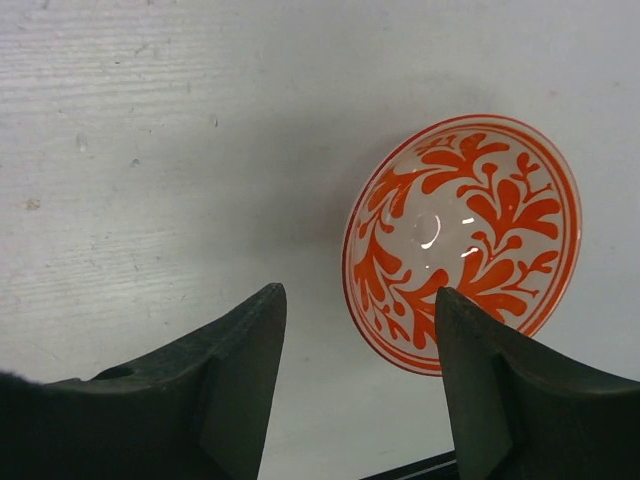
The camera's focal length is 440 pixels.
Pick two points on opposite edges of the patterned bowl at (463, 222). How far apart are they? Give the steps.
Physical size ≈ 11.3 cm
Opposite edges: (344, 289), (576, 190)
Apparent size = √((576 − 344)² + (289 − 190)²) = 252 px
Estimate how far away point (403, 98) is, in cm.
21.6
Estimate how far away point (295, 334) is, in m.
0.232
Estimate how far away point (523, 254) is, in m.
0.221
